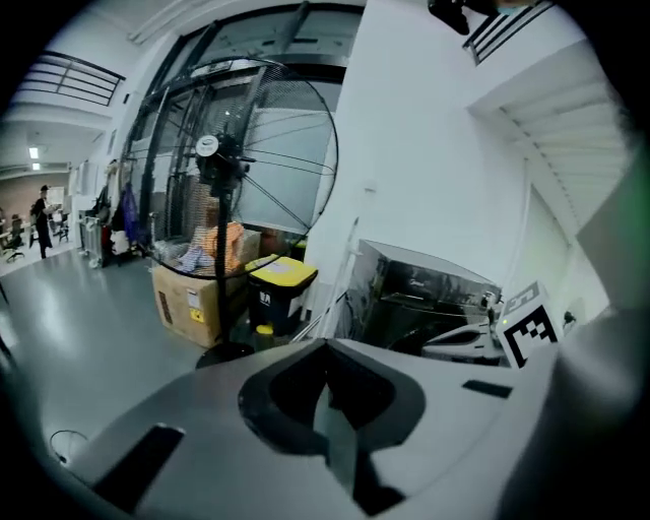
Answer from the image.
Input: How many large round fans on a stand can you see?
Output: You can see one large round fan on a stand.
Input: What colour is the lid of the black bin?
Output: The lid of the bin is yellow.
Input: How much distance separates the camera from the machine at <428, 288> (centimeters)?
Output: 42.0
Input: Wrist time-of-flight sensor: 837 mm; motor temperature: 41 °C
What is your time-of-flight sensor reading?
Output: It reads 837 mm.
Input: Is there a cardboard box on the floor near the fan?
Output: Yes, there is a cardboard box on the floor near the fan.
